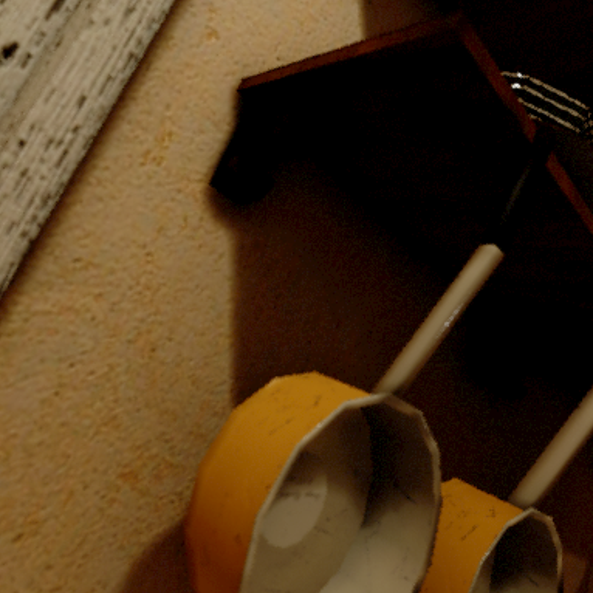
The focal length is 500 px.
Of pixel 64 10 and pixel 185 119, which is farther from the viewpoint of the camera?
pixel 185 119

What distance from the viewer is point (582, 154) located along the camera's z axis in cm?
57

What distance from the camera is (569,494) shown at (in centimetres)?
148

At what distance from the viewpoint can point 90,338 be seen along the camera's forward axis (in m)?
0.51

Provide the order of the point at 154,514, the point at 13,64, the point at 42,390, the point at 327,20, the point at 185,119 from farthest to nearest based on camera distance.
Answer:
the point at 327,20 → the point at 154,514 → the point at 185,119 → the point at 42,390 → the point at 13,64

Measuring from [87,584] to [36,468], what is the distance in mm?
152

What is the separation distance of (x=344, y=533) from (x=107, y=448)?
26cm

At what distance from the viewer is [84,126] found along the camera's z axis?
403 mm

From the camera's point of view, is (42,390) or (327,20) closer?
(42,390)

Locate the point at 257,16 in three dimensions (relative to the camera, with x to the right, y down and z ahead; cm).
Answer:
(-5, -36, 58)

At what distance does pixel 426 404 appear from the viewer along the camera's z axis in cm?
97

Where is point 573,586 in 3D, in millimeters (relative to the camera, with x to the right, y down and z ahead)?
(698, 730, 1565)

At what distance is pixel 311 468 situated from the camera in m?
0.53

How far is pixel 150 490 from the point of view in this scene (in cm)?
59

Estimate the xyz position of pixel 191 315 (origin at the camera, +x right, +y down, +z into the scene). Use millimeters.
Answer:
(-128, 20, 590)

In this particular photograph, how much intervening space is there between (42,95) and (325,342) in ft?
1.70

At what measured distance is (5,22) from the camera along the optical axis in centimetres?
38

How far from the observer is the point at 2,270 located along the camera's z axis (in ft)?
1.25

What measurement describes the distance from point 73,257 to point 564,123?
1.92ft

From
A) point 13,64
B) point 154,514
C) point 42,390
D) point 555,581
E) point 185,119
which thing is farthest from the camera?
point 555,581

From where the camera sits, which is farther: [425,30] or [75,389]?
[75,389]

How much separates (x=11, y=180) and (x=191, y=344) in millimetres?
292

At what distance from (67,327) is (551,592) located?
2.39ft
